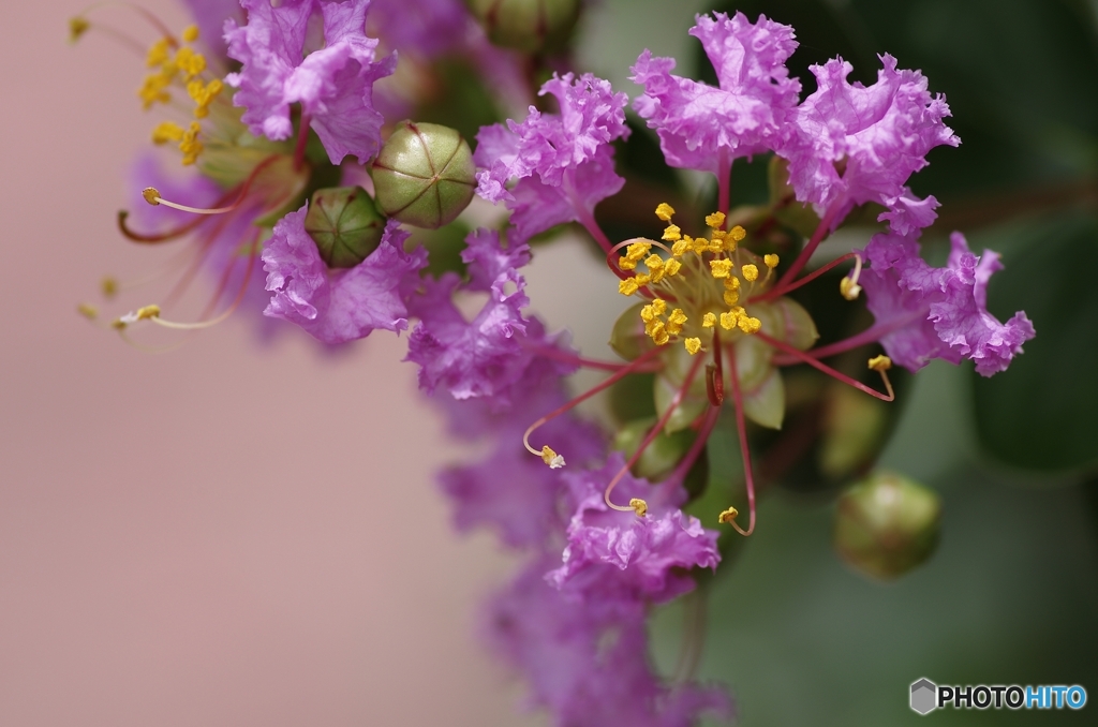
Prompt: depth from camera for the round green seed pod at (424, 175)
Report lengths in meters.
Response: 0.133

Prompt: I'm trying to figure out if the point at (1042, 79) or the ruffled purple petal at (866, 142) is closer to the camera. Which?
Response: ruffled purple petal at (866, 142)

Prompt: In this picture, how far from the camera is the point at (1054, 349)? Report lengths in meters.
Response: 0.171

